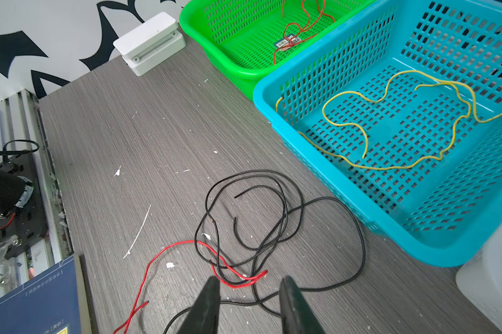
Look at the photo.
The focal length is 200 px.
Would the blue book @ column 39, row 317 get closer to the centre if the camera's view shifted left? yes
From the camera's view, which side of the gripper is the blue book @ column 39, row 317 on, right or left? left
